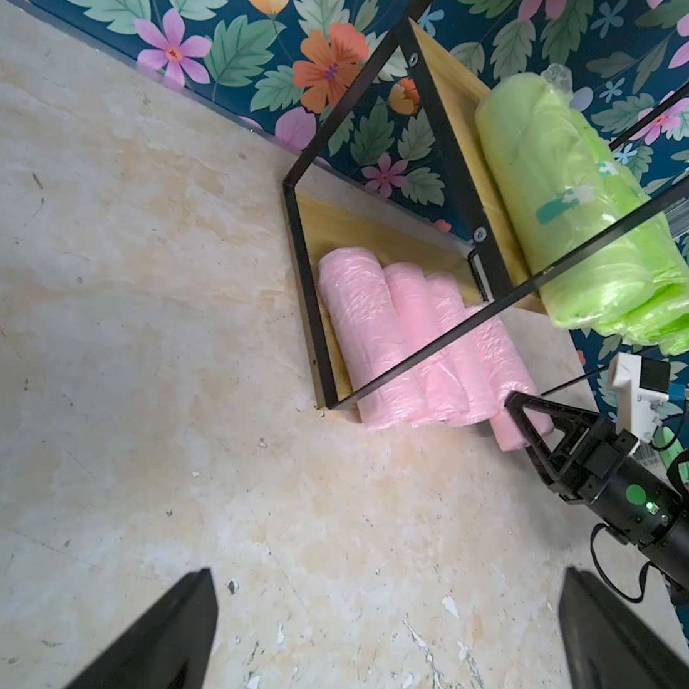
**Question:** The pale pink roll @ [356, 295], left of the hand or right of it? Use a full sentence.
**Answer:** The lateral correction needed for the pale pink roll @ [356, 295] is to the left.

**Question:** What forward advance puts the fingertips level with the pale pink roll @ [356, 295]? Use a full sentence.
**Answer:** Along the tool axis, the pale pink roll @ [356, 295] sits beyond the tool tip by 9.8 inches.

